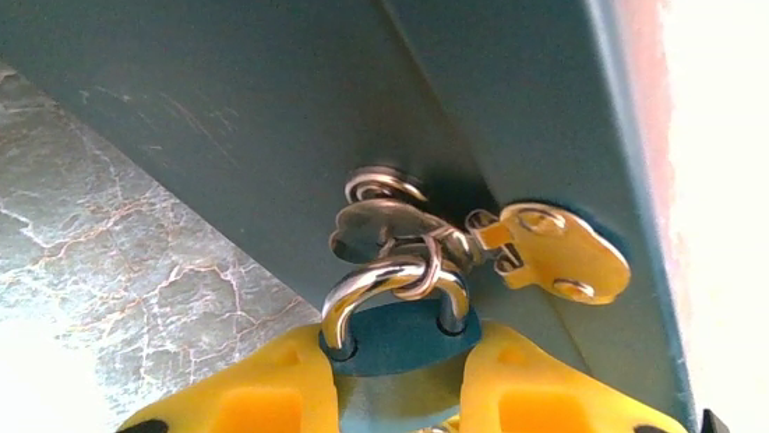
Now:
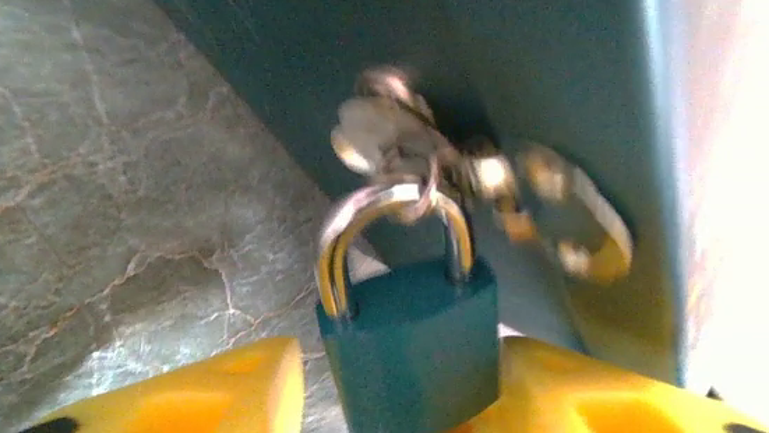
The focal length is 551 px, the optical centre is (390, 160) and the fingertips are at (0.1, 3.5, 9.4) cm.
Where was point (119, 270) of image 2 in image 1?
[165, 276]
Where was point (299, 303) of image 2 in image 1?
[289, 311]
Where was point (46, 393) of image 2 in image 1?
[115, 359]
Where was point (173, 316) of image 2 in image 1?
[198, 312]
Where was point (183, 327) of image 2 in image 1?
[205, 321]
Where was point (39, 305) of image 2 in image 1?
[115, 296]
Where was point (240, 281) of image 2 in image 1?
[246, 290]
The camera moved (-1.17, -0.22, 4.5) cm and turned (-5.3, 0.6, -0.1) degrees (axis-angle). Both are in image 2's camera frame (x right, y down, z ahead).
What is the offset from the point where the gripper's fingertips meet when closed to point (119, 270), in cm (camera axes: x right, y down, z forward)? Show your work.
Match in image 1: (165, 276)
Lens distortion: small
Without the rotation = (165, 276) rotated by (5.3, -0.6, 0.1) degrees = (162, 224)
Parallax in y = 224 - 270 = -46 px
Pixels from centre = 224 - 160 = 64 px
Depth = (focal length · move down - pixels from centre · move ahead) / parallax = (551 · (-0.22) - 64 · 4.5) / (-46) = (-121.22 - 288) / (-46) = -409.22 / (-46) = 8.9 cm
Right of the camera = (x - centre x) · depth / focal length = (119 - 390) · 8.9 / 551 = -4.4 cm
Down from the camera = (y - centre y) · depth / focal length = (270 - 160) · 8.9 / 551 = 1.8 cm
Offset = (right, down, depth) - fingertips = (-4.4, 1.8, 8.9) - (0.1, 3.5, 9.4) = (-4.5, -1.7, -0.5) cm
Between the fingers? no
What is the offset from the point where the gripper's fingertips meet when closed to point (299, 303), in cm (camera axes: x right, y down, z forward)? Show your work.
Match in image 1: (289, 311)
Lens distortion: small
Without the rotation = (289, 311) rotated by (5.3, -0.6, 0.1) degrees = (285, 257)
Parallax in y = 257 - 303 = -46 px
Pixels from centre = 257 - 160 = 97 px
Depth = (focal length · move down - pixels from centre · move ahead) / parallax = (551 · (-0.22) - 97 · 4.5) / (-46) = (-121.22 - 436.5) / (-46) = -557.72 / (-46) = 12.1 cm
Right of the camera = (x - centre x) · depth / focal length = (299 - 390) · 12.1 / 551 = -2.0 cm
Down from the camera = (y - centre y) · depth / focal length = (303 - 160) · 12.1 / 551 = 3.1 cm
Offset = (right, down, depth) - fingertips = (-2.0, 3.1, 12.1) - (0.1, 3.5, 9.4) = (-2.1, -0.4, 2.7) cm
Between the fingers? no
